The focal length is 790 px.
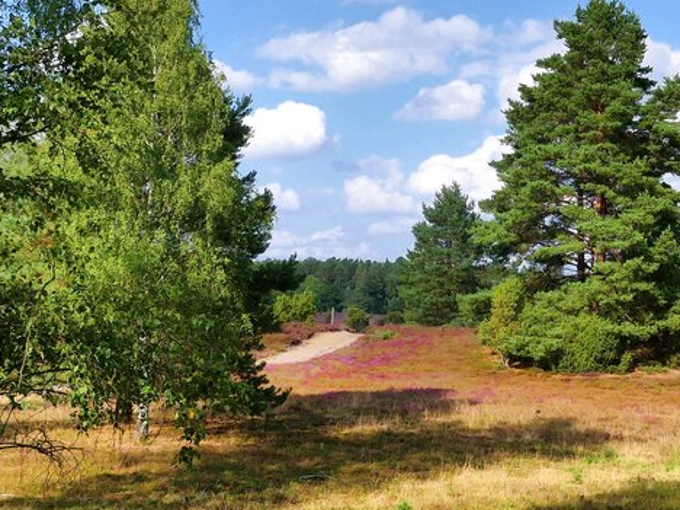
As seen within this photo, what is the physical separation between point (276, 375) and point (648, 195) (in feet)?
63.0

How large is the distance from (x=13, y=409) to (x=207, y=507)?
9667 millimetres

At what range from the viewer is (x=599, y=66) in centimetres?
3556

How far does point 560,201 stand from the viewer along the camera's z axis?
36709 mm

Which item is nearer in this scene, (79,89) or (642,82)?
(79,89)

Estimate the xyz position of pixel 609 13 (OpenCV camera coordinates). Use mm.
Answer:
(13130, -11711, 35909)

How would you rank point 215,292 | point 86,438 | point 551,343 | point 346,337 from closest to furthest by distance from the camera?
point 215,292 < point 86,438 < point 551,343 < point 346,337

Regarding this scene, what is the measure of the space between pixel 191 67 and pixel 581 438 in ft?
46.7

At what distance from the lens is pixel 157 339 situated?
5.86 metres

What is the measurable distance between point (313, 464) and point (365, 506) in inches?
168

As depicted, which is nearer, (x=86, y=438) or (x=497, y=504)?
(x=497, y=504)

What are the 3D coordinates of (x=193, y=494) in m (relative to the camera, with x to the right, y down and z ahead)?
(-2.47, 4.28, 15.80)

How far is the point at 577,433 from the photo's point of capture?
22064 mm

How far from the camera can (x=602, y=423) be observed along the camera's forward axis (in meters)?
23.7

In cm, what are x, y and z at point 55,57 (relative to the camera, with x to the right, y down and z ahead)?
(-210, -154, 642)

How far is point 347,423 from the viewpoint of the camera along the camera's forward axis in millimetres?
24525

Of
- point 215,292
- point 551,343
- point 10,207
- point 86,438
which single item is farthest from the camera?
point 551,343

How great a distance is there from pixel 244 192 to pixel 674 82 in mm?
23876

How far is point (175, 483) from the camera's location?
16.9m

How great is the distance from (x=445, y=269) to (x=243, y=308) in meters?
50.6

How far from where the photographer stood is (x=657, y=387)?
31.2m

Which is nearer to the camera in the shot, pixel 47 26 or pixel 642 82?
pixel 47 26

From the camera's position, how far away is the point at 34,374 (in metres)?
5.77
